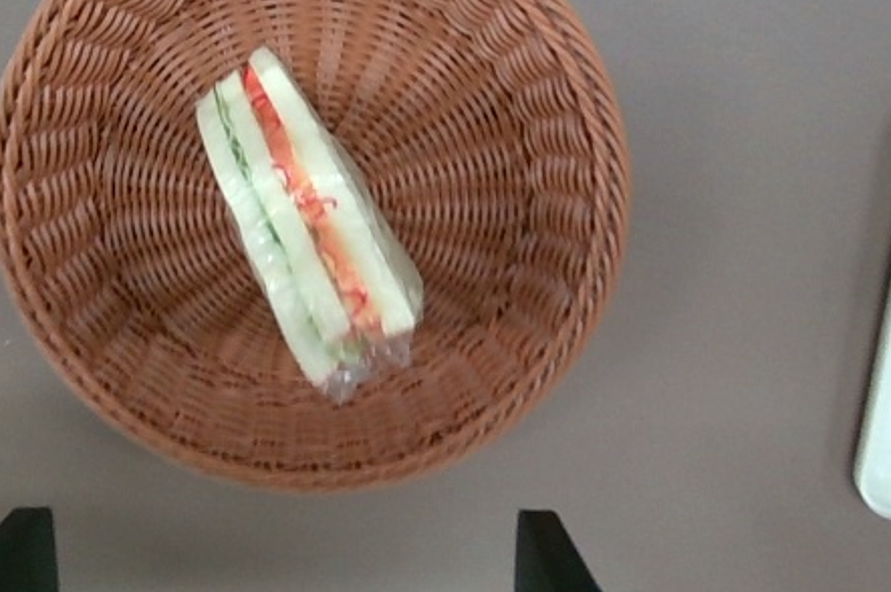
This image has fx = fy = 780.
Relative to the basket at (x=436, y=49), the gripper is on the left.
The vertical direction in the picture that takes the basket at (x=436, y=49) to the sandwich is down.
